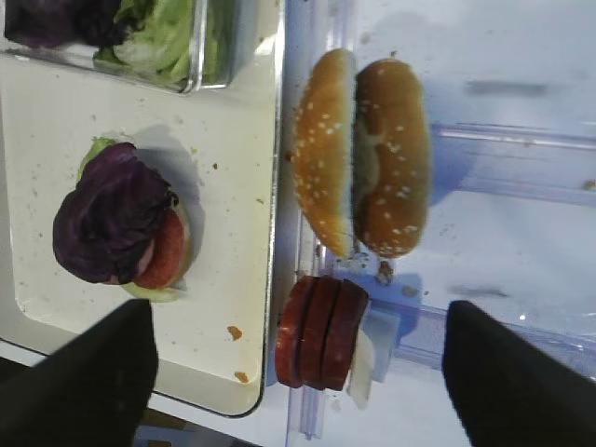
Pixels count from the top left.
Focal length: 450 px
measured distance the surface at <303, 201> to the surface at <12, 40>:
26.4 centimetres
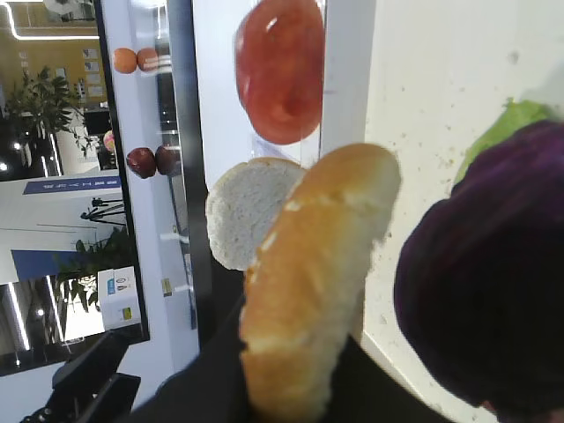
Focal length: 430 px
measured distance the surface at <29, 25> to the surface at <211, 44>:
467.4 centimetres
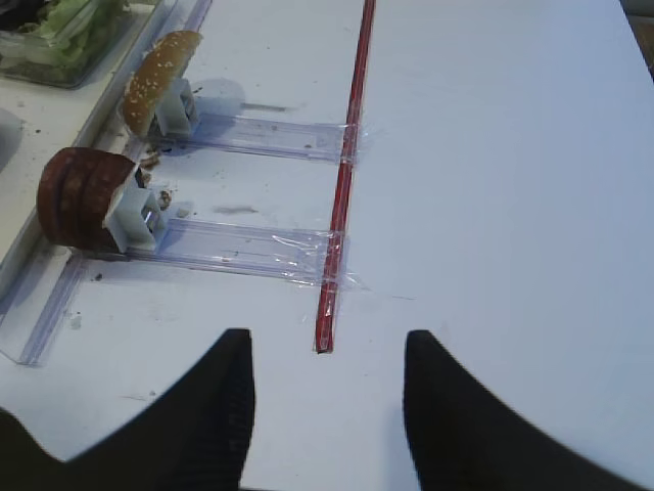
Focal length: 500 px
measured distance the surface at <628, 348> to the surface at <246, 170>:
28.1 centimetres
